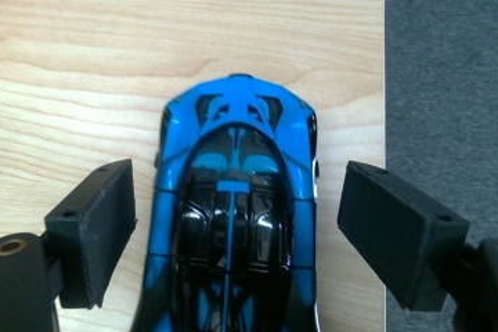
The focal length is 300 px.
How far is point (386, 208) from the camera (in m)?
0.077
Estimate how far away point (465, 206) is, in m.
0.708
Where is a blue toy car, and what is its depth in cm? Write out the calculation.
Pixel: (230, 266)
Edges: (154, 203), (314, 203)
Apparent size = 314 - 154 = 160 px
Physical size ~ 5.1 cm
Distance from the camera = focal length * physical size / apparent size = 300 * 5.1 / 160 = 9.6 cm
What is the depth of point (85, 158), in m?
0.155
